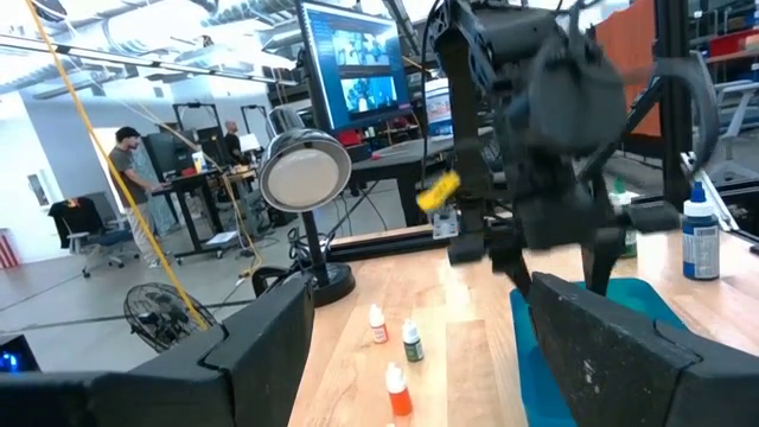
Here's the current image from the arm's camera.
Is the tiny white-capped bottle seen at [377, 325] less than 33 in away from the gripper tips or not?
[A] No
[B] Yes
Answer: [B] Yes
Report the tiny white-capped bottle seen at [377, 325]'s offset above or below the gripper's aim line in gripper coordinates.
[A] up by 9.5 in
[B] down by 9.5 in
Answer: [B] down by 9.5 in
